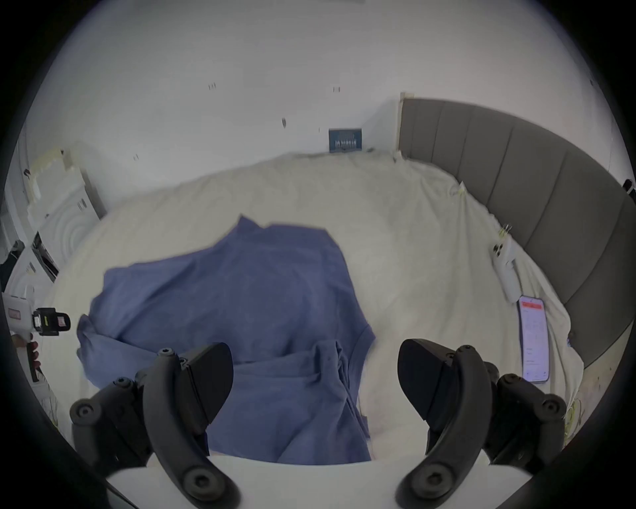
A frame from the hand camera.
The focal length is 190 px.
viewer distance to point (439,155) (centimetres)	52.1
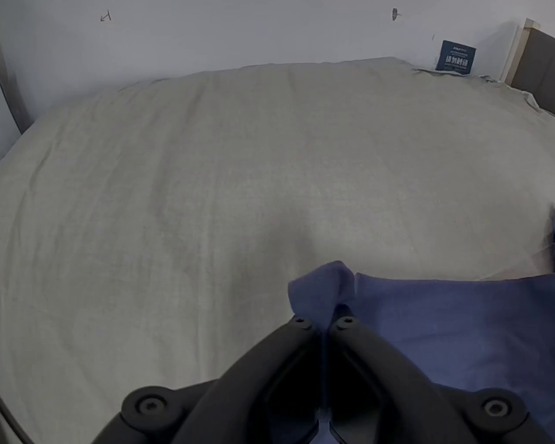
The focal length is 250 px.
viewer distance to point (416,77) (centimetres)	55.1
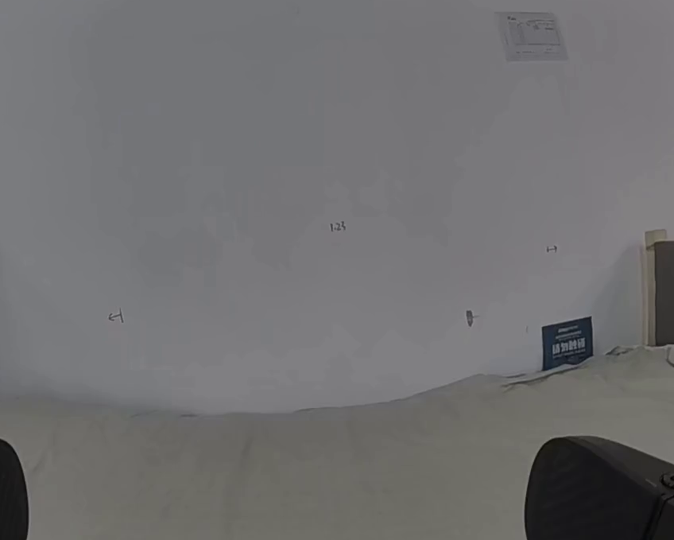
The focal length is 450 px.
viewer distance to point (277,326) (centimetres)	117.9
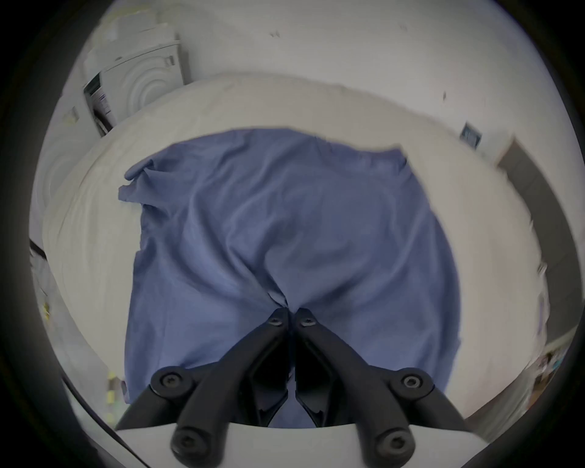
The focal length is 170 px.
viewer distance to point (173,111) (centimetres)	35.1
